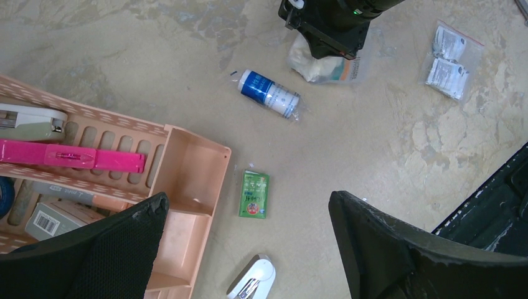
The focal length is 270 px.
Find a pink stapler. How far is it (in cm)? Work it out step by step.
Pixel: (18, 152)
Opposite edges: (71, 166), (73, 146)
Size in the image = sqrt((73 - 71)^2 + (166 - 146)^2) = 20 px
Actual size ≈ 2.4 cm
Distance from the camera = focal length * actual size / size in the image = 270 * 2.4 / 20 = 32.4 cm
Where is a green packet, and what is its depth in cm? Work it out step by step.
Pixel: (253, 195)
Opposite edges: (252, 217), (256, 172)
Size in the image = sqrt((256 - 252)^2 + (217 - 172)^2) = 45 px
Actual size ≈ 5.7 cm
Distance from the camera = focal length * actual size / size in the image = 270 * 5.7 / 45 = 34.2 cm
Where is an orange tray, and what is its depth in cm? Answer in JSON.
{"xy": [187, 160], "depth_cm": 35.0}
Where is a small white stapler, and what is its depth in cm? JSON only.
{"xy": [253, 281], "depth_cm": 31.9}
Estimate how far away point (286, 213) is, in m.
0.36
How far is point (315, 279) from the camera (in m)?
0.35
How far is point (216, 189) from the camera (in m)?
0.35
